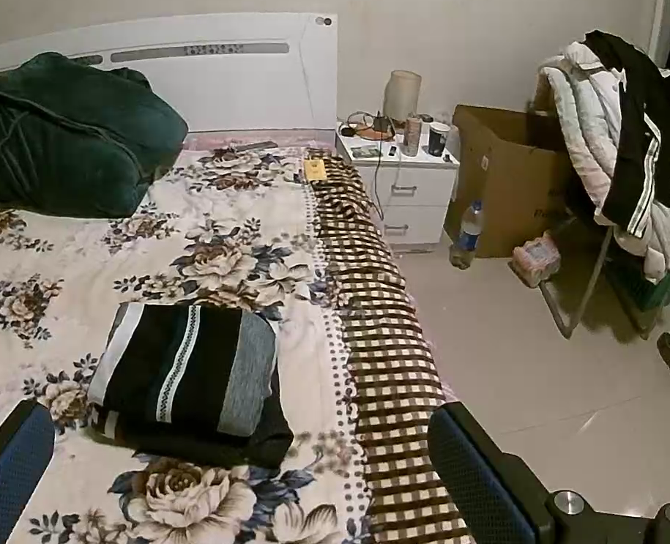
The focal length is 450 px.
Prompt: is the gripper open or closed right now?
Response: it's wide open

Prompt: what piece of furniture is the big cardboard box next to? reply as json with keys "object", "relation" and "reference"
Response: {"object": "cardboard box", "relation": "next to", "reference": "white nightstand"}

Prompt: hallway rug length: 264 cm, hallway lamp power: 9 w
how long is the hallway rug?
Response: 264 cm

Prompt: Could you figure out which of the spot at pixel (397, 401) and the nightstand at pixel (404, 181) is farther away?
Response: The nightstand

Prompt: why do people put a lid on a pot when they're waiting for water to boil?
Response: the lid keeps heat and steam in, so the water boils sooner.

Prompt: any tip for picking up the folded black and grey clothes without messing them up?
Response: support the stack from underneath and keep it level

